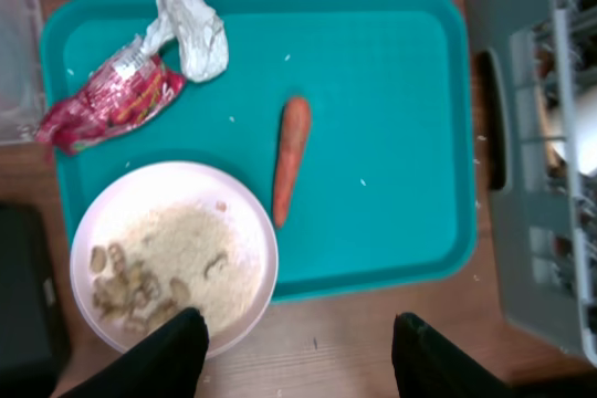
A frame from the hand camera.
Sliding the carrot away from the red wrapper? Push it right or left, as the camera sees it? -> right
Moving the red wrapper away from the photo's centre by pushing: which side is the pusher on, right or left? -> right
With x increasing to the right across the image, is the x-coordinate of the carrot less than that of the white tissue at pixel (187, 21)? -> no
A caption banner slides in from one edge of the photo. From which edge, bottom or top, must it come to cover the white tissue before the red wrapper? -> top
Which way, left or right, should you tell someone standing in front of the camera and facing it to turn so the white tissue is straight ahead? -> right
